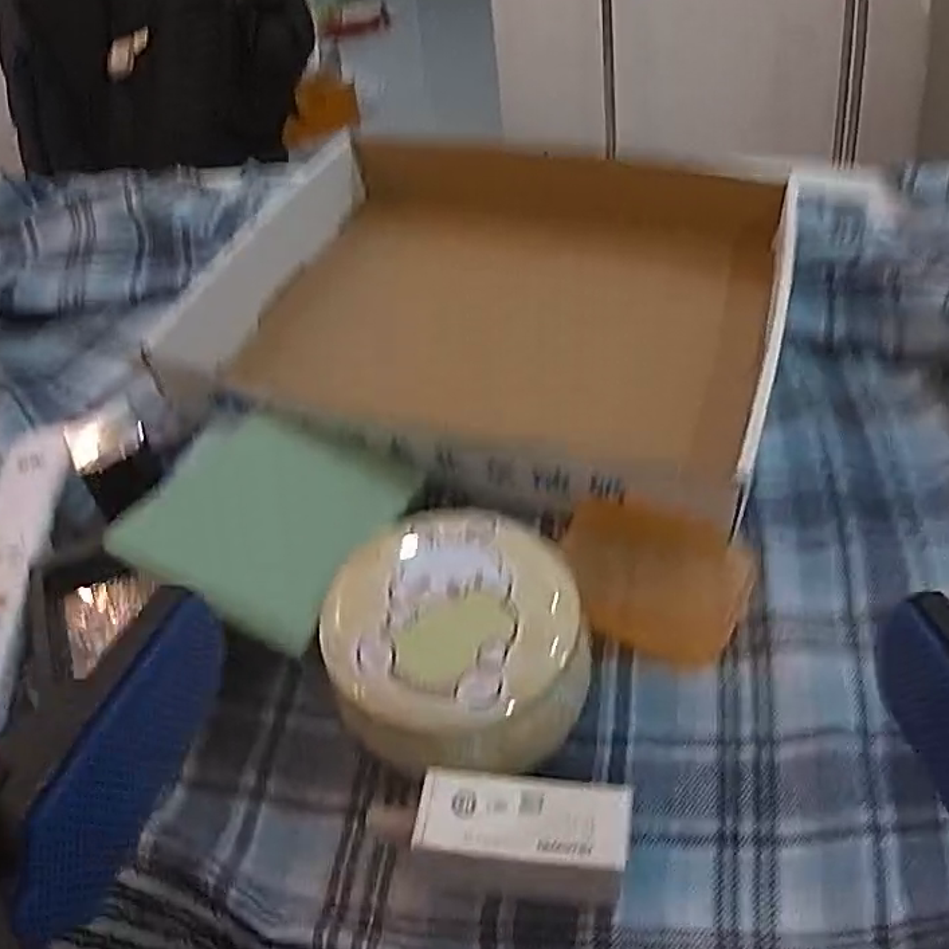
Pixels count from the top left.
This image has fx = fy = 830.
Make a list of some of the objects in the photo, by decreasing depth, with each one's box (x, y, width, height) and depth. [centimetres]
open cardboard box: [148, 137, 648, 392], 36.2 cm
green square pad: [105, 415, 318, 243], 24.6 cm
small white box: [411, 769, 221, 137], 16.0 cm

